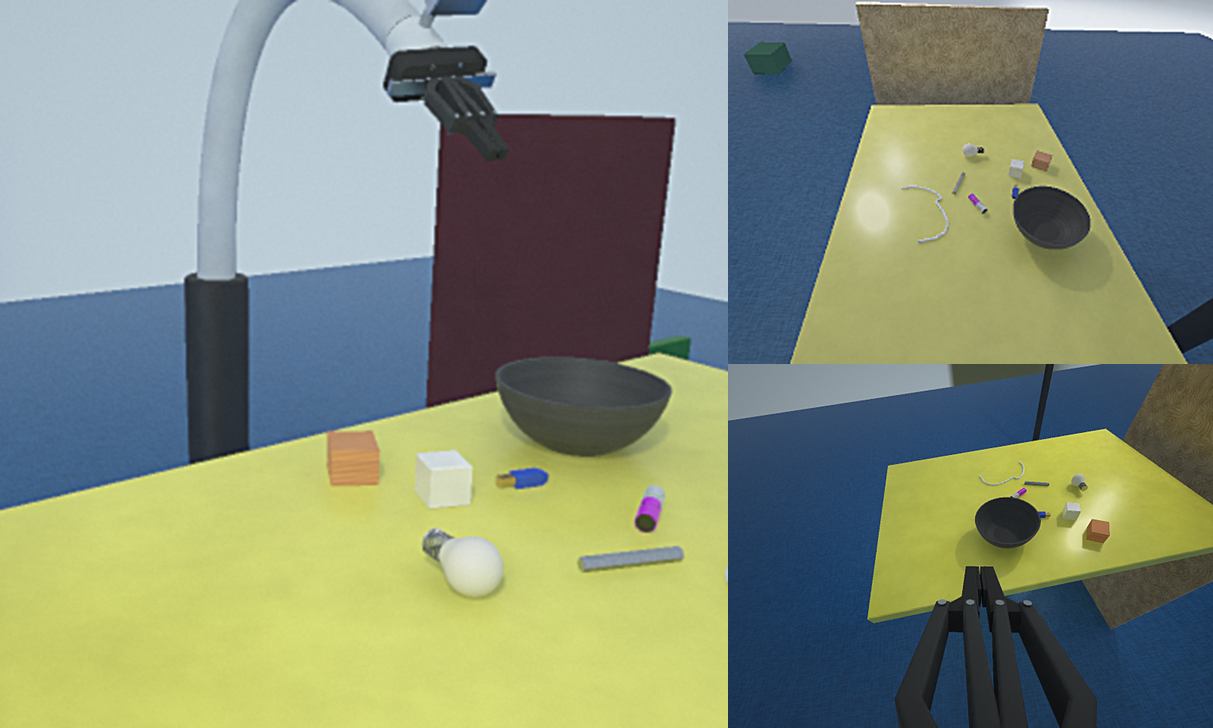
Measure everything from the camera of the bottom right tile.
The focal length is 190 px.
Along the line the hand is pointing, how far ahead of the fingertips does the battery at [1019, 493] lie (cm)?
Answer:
39.4 centimetres
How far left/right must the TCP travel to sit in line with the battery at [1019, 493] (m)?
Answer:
right 0.128 metres
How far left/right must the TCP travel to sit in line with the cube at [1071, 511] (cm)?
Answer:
right 22.9 centimetres
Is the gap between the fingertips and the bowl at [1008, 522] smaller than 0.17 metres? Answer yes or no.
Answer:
no
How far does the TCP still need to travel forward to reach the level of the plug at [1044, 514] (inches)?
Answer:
12.9 inches
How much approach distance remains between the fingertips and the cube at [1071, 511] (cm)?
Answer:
30.3 centimetres
